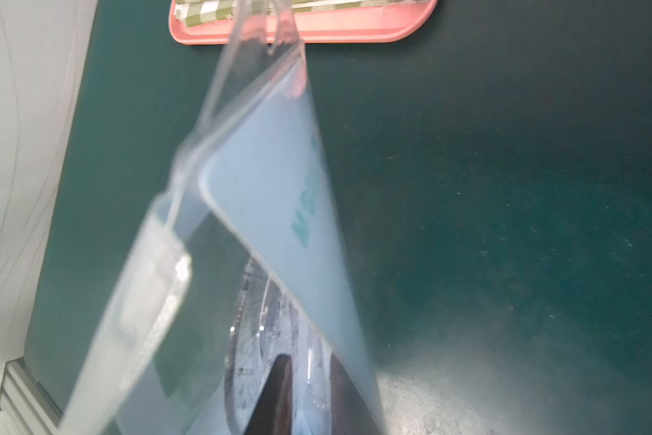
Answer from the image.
- The pink tray at [384, 23]: still ahead of the fingertips after they advance 9.8 cm in the direction they face?
- Yes.
- How far does the pink tray at [384, 23] sit to either side of the jaws?
- Roughly 6.1 cm right for the pink tray at [384, 23].
- Vertically, in the gripper's view, how far is the pink tray at [384, 23] from the jaws' center line?
- It's 9.0 cm up.
